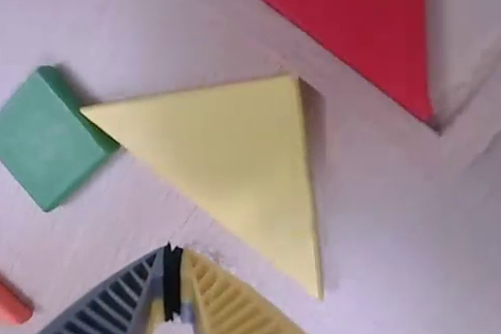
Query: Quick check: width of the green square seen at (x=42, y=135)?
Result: approx. 3.7 centimetres
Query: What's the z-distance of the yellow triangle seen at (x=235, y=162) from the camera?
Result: approx. 14.8 centimetres
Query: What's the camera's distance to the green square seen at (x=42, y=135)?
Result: approx. 15.7 centimetres
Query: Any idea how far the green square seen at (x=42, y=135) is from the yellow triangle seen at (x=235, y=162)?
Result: approx. 6.5 centimetres
